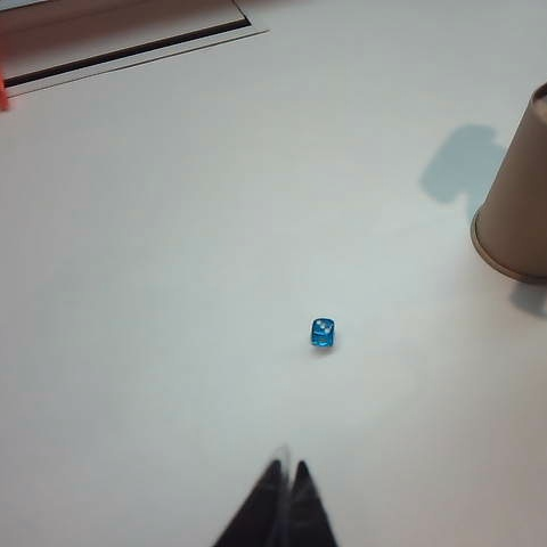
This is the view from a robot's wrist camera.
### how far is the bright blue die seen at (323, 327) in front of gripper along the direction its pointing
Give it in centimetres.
That'd be 15.8 centimetres.

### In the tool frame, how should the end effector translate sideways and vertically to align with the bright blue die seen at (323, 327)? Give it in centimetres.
Go 0.1 centimetres right and 7.6 centimetres down.

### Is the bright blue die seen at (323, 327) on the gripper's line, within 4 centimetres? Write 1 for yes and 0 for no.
0

